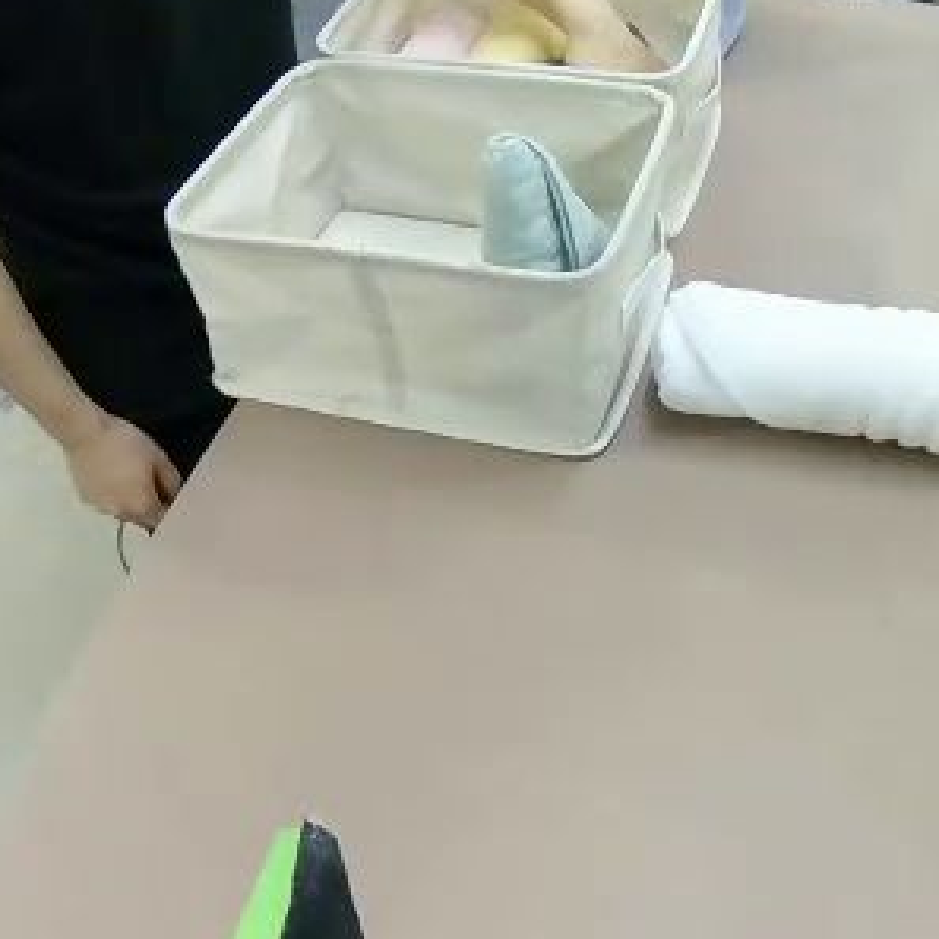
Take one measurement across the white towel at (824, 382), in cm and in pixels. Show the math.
Real size ≈ 7.9 cm
Opposite edges: (817, 431), (838, 303)
Apparent size = sqrt((838 - 817)^2 + (431 - 303)^2) = 130 px
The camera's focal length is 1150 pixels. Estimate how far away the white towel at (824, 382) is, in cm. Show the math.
Depth = focal length * real size / apparent size = 1150 * 7.9 / 130 = 69.9 cm
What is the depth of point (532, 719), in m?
0.592
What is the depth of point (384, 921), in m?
0.523
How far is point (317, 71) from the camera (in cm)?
78.3
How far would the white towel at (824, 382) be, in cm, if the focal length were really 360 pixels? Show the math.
Depth = focal length * real size / apparent size = 360 * 7.9 / 130 = 21.9 cm
